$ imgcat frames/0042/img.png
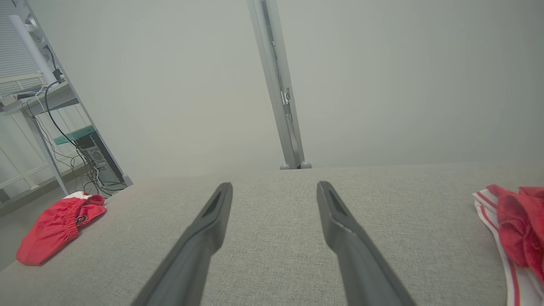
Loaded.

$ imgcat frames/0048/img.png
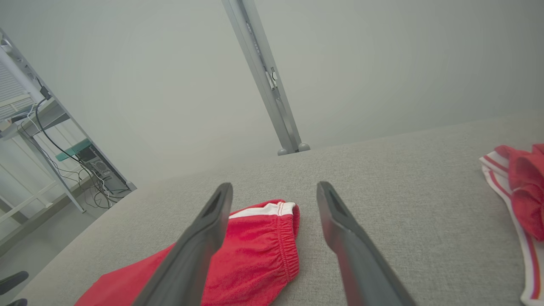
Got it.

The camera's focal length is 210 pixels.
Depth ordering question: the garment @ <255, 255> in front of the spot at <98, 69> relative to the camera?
Yep.

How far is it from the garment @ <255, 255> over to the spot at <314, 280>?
5.7 cm.

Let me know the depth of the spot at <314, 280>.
18.5 cm.

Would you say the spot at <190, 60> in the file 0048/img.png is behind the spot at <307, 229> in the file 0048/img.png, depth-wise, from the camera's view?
Yep.

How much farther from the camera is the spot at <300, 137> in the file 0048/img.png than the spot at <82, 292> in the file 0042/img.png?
46.0 cm.

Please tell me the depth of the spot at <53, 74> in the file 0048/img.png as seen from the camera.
77.6 cm.

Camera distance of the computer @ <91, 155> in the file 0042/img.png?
117.3 cm.

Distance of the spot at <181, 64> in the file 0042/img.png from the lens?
71.9 cm.

